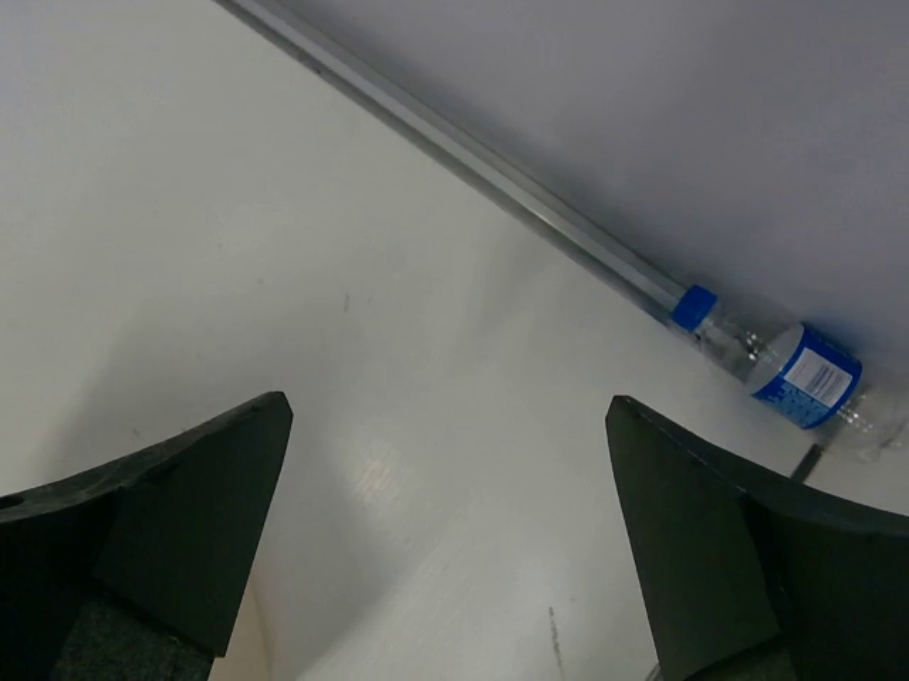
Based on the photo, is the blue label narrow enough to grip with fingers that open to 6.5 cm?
Yes.
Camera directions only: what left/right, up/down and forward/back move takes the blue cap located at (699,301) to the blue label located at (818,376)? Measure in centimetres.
Right 6.2 cm, then down 4.9 cm, then back 3.3 cm.
